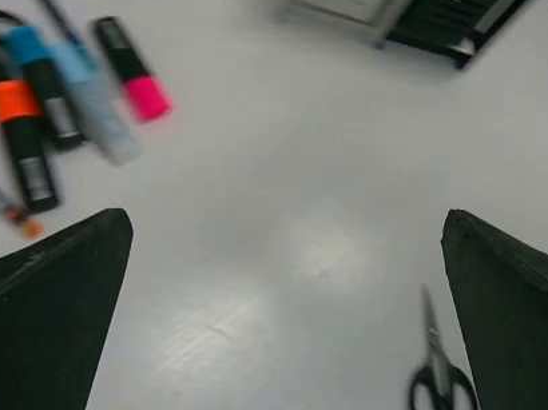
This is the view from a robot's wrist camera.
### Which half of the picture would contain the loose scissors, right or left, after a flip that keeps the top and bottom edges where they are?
left

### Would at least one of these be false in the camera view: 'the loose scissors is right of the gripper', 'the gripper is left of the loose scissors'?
no

